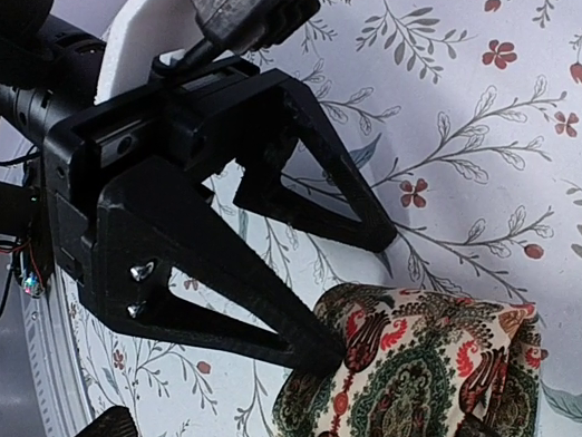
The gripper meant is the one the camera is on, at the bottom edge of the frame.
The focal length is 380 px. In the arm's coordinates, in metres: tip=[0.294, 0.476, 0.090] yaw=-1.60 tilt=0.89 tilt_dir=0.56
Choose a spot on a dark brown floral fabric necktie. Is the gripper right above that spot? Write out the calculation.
Dark brown floral fabric necktie: pixel (433, 358)
Where the gripper would land: (317, 411)
Error right in the picture ≈ 0.037 m
Error up in the picture ≈ 0.017 m
Picture right, in the arm's axes = (cos(yaw), sin(yaw)) = (cos(-1.60), sin(-1.60)) = (-0.029, -1.000)
Picture up, in the arm's axes = (-sin(yaw), cos(yaw)) = (1.000, -0.029)
Move = error right × picture right + error up × picture up = 0.037 × (-0.029, -1.000) + 0.017 × (1.000, -0.029) = (0.016, -0.037) m
New position = tip + move = (0.294, 0.476) + (0.016, -0.037) = (0.310, 0.439) m
Distance to move = √(0.016² + (-0.037)²) = 0.040 m
Lined up (within 0.02 m)? 0.040 ≥ 0.02, so no
